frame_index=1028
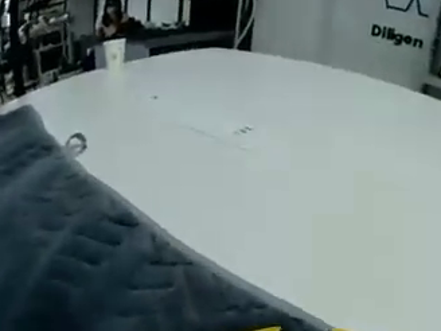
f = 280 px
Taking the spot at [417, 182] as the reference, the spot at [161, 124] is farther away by 13 cm.
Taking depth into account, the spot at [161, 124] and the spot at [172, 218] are 19 cm apart.
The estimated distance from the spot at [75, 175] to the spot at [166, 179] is 9 cm.
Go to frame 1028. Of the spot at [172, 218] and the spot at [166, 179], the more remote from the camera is the spot at [166, 179].
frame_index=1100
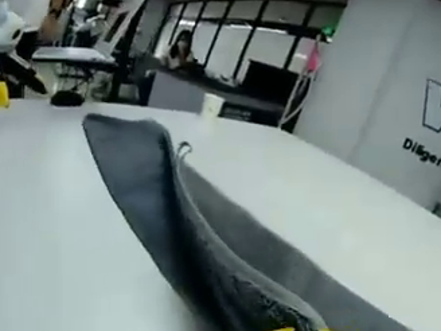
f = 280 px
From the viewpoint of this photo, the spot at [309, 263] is 32 cm away.
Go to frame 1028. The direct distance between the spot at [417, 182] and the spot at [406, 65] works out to 227 cm.
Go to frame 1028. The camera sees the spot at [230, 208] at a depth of 21 cm.
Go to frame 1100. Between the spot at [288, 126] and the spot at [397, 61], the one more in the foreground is the spot at [397, 61].
